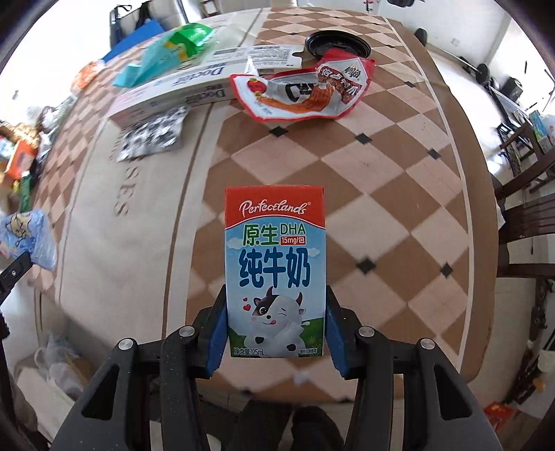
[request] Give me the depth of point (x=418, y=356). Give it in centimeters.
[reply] Maybe 5.7 cm.
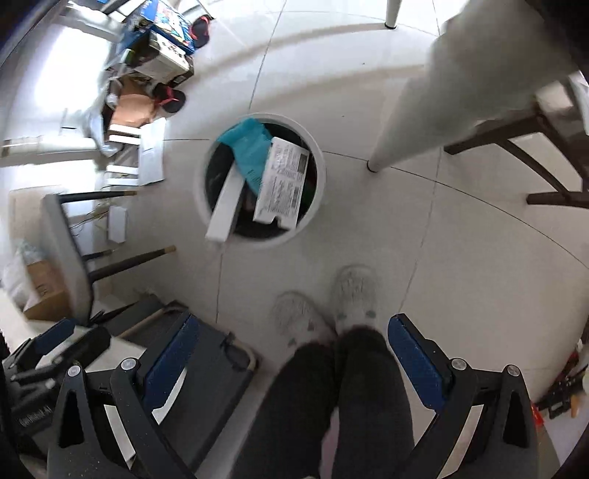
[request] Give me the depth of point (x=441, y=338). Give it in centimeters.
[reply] Maybe 60.2 cm.
